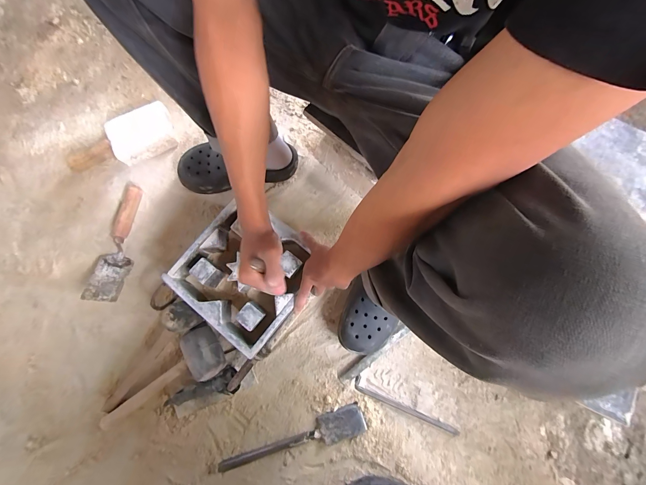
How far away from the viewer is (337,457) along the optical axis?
58.7 centimetres

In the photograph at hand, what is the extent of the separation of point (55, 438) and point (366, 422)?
0.661m

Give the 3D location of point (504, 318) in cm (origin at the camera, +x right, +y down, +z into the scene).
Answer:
(9.6, 4.0, 15.3)

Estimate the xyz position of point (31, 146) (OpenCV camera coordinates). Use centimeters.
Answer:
(-75.6, -24.8, 73.2)

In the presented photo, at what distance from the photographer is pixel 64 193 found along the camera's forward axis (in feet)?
2.273

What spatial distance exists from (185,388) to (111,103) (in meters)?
0.751

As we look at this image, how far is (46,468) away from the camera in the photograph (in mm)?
591

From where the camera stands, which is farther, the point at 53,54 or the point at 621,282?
the point at 53,54

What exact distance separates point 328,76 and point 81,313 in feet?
2.402

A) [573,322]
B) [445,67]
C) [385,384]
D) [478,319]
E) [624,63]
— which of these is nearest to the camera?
[624,63]

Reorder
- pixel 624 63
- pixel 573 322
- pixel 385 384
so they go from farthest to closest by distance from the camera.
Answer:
pixel 385 384 > pixel 573 322 > pixel 624 63

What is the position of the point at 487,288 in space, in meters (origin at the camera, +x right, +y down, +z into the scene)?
(0.093, 0.026, 0.162)

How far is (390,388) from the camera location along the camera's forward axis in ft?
2.013

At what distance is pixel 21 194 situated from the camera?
69.6 cm

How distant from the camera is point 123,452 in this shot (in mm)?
590

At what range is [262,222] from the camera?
39.8cm

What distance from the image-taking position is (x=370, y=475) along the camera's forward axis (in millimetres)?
577

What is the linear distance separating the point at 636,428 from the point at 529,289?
0.775 m

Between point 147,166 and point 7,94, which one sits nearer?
point 147,166

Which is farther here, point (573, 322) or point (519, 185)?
point (519, 185)

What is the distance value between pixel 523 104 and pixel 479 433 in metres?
0.678

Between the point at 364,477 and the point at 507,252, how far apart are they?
2.040 feet

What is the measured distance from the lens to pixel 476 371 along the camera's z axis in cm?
20.8
